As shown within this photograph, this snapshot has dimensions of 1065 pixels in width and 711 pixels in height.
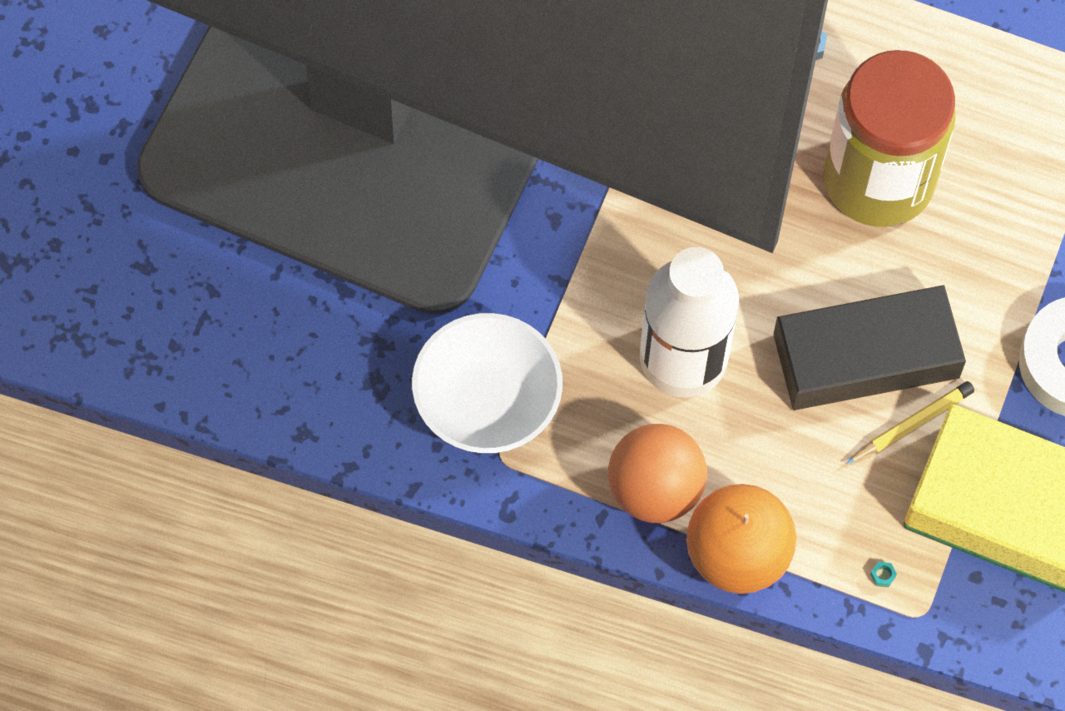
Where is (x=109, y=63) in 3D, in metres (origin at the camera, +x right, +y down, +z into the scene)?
(-0.259, -0.179, 1.891)

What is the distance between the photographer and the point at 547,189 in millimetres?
1862

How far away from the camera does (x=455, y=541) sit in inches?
106.37

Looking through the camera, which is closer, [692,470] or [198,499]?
[692,470]

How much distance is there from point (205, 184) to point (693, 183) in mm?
318

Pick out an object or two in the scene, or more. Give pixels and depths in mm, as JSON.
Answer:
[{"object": "pencil", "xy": [915, 420], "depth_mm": 1799}, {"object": "bottle", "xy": [688, 324], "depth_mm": 1723}]

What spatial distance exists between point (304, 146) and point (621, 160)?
23.2cm

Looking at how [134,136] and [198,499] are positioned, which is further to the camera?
[198,499]

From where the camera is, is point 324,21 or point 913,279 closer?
point 324,21

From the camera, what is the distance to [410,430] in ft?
5.91

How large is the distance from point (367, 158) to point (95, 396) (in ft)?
0.71

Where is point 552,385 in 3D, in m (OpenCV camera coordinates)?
(0.011, 0.018, 1.791)

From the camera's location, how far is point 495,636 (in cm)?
267.0

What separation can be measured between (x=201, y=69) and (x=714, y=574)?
449mm

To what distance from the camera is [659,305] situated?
1729 millimetres

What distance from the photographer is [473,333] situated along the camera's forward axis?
180.6 centimetres

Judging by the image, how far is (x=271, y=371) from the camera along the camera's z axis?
1.81 meters

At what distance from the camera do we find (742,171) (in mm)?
1672
